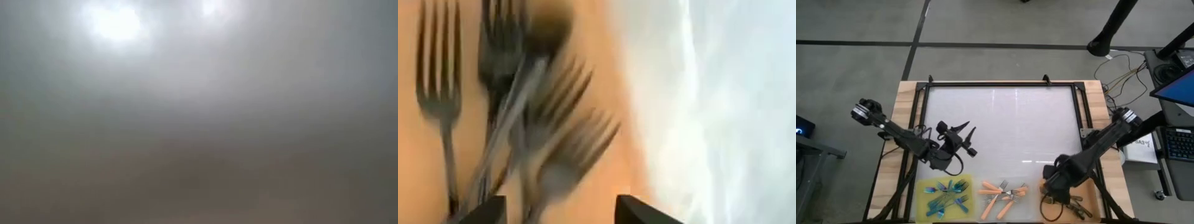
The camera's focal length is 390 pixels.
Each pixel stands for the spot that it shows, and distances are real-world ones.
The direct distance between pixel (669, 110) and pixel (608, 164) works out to 48 millimetres.
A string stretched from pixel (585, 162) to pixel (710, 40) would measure 96 millimetres.
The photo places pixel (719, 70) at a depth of 226 millimetres.
